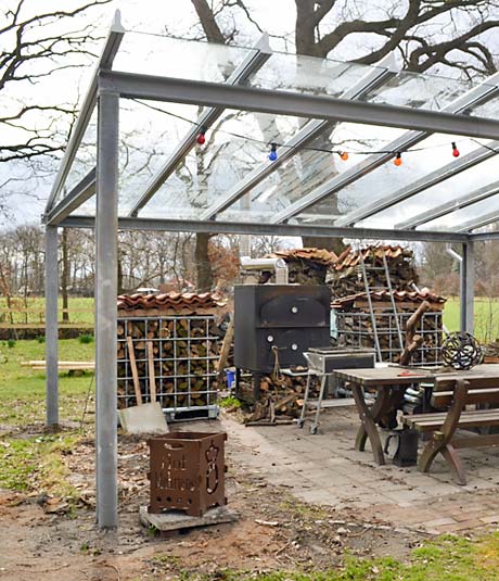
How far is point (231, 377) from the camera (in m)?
9.852
